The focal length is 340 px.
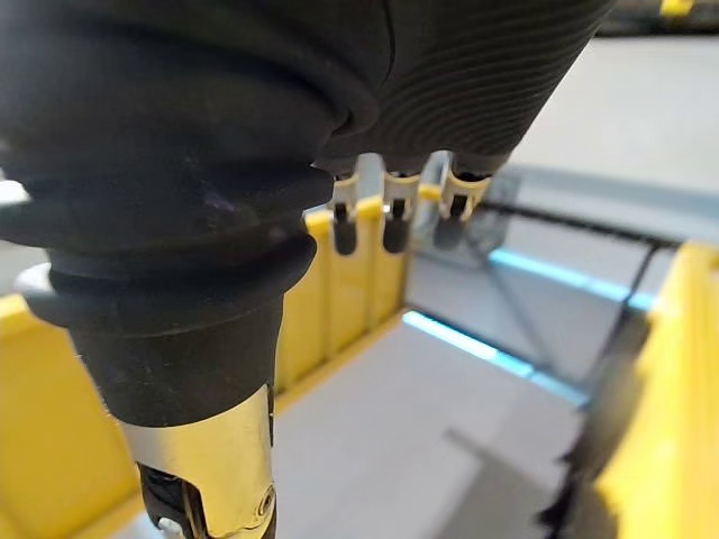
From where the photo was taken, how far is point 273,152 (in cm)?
5.9

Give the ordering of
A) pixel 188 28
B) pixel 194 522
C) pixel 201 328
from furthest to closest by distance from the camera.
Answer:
pixel 194 522 → pixel 201 328 → pixel 188 28

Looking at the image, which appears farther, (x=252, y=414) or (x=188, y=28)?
(x=252, y=414)

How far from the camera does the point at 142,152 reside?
50 mm

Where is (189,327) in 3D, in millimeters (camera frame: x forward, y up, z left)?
(62, -8, 30)

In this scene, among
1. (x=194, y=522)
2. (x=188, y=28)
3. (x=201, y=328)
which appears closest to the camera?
(x=188, y=28)

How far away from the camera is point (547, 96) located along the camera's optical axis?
7.0 cm

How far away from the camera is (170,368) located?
7.3 centimetres

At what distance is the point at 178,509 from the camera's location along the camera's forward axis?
0.09 meters

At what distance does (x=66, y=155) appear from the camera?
4.9 centimetres

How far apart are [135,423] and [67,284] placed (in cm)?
3.8

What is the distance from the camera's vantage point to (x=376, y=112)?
0.07 meters

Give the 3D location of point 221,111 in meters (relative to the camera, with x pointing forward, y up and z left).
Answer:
(0.050, 0.026, 0.019)

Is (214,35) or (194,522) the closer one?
(214,35)

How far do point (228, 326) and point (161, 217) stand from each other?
0.088 feet

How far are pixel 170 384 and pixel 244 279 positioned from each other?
1.24 inches

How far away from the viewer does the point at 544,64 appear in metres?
0.06

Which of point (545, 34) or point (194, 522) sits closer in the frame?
point (545, 34)

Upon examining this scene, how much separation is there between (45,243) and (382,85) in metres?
0.06

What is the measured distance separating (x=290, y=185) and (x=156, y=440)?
6.8 centimetres

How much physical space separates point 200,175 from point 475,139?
0.06 meters

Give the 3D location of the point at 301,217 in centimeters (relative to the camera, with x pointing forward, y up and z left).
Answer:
(7.6, 1.5, 1.1)

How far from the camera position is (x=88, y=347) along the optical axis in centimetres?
6.9
